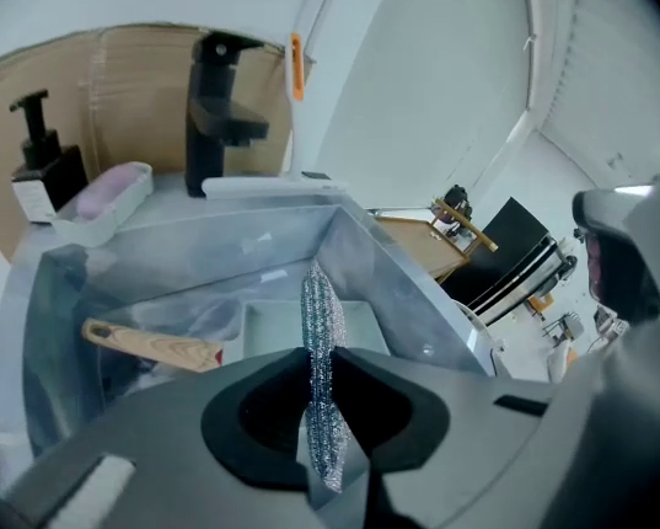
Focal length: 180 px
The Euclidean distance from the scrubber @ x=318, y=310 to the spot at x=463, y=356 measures 22.6 cm.
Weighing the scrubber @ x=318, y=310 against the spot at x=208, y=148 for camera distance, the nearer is the scrubber @ x=318, y=310.
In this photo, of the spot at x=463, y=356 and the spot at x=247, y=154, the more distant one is the spot at x=247, y=154.
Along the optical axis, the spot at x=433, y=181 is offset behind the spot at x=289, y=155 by 110.1 cm.
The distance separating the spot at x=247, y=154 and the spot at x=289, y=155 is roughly 9.1 cm.
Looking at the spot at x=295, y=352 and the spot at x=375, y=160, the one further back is the spot at x=375, y=160.
